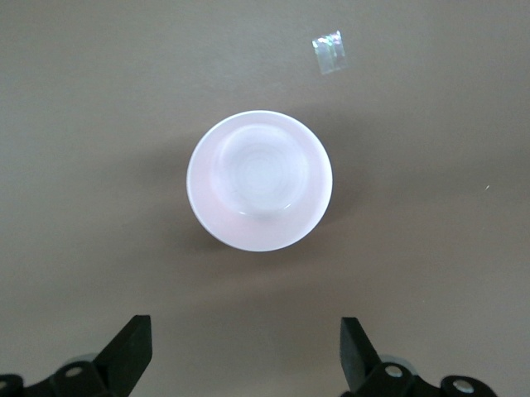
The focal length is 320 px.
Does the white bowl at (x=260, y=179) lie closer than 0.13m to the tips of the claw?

No.

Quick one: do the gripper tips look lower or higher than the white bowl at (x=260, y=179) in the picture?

Lower.

